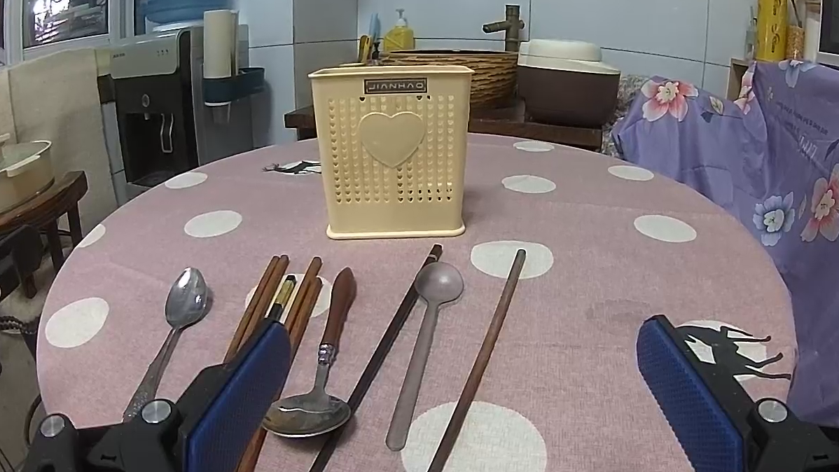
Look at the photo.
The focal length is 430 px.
### Give your best guess for how wide the cream perforated utensil holder is.
A) 0.085 m
B) 0.129 m
B)

### The cream perforated utensil holder or the dark chopstick near (400, 316): which one is nearer the camera?
A) the dark chopstick
B) the cream perforated utensil holder
A)

### From this vantage point, how far off is the grey spoon near (190, 297)?
A) 0.054 m
B) 0.119 m
C) 0.260 m
D) 0.025 m
C)

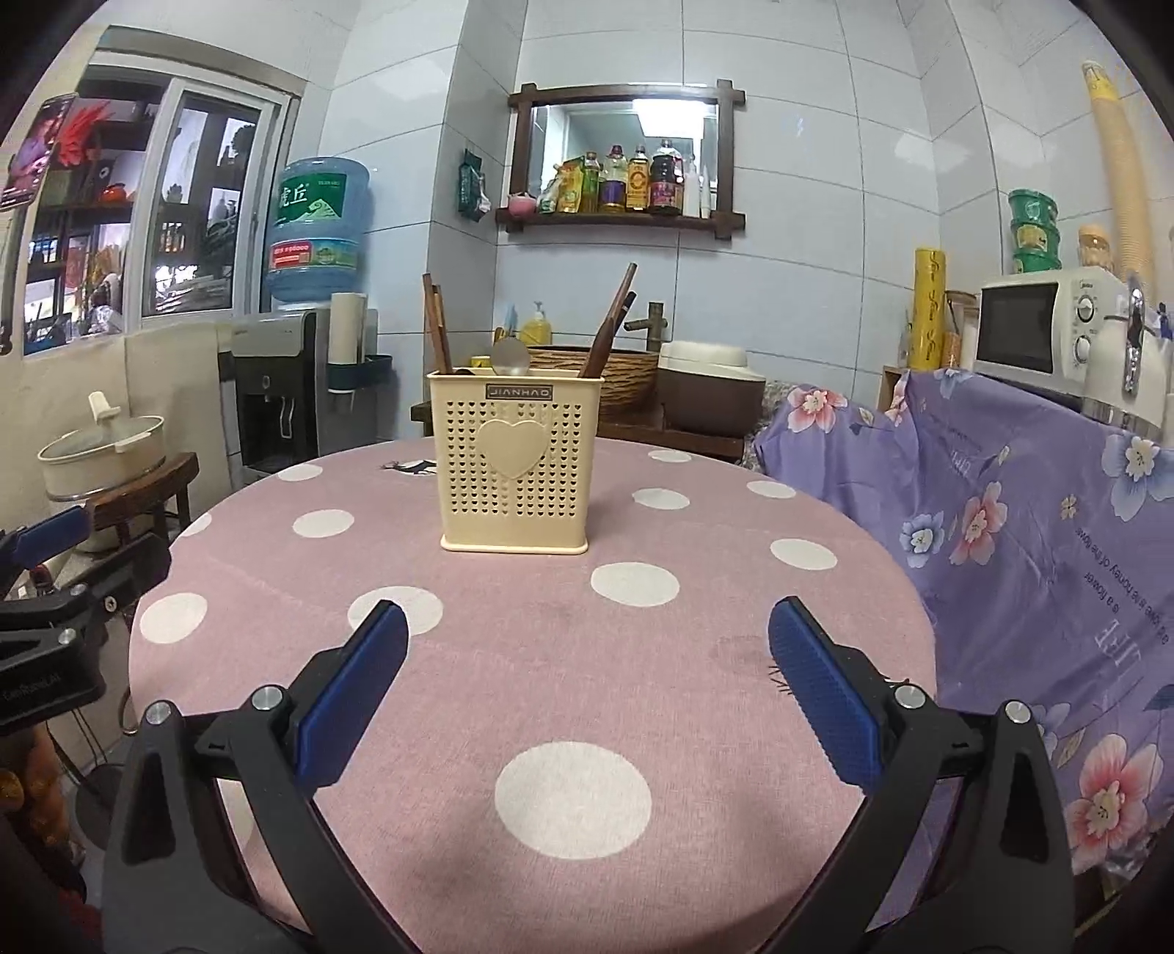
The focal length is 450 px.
### From this vantage point, how far off is the spoon near (507, 356)?
A) 0.381 m
B) 1.773 m
C) 0.822 m
D) 3.825 m
A)

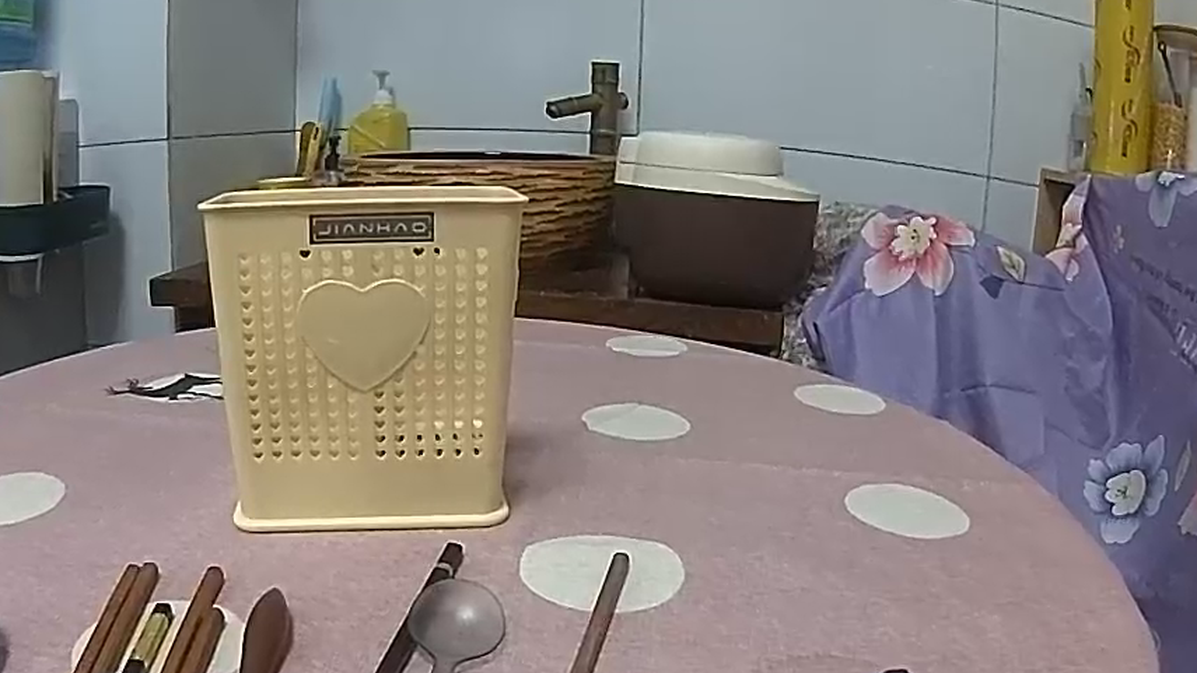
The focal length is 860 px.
### From this vantage point, how far off is the cream perforated utensil holder?
A) 0.362 m
B) 0.528 m
A)

